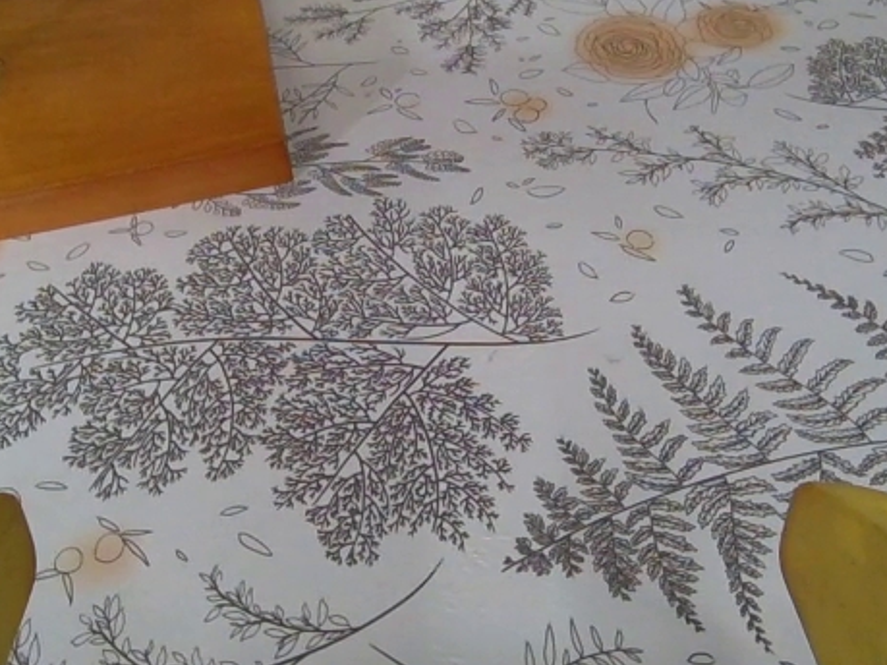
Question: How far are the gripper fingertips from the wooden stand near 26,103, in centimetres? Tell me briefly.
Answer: 21.5 centimetres in a straight line.

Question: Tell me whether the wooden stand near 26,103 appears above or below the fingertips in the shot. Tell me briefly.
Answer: In the shot, the wooden stand near 26,103 is above the fingertips.

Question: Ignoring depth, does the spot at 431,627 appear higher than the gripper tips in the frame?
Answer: No.

